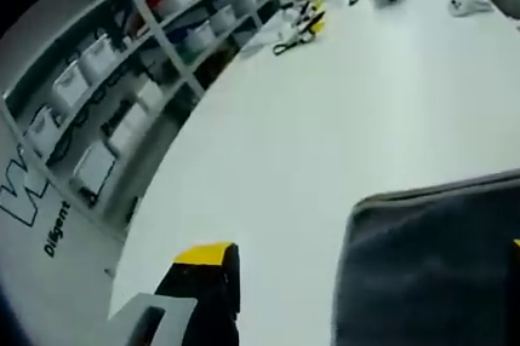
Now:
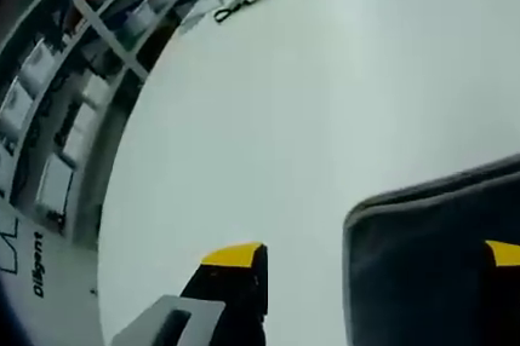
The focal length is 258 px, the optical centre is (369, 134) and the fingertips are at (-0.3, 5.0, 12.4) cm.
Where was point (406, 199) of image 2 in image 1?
[398, 198]
